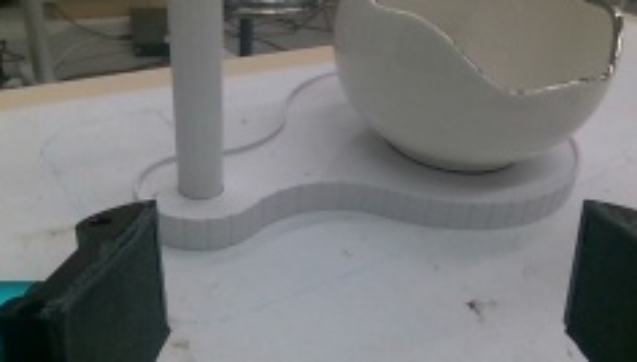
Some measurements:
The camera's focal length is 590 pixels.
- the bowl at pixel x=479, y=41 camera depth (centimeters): 34.8
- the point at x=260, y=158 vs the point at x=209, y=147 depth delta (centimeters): 4.7
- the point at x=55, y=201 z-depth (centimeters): 27.1
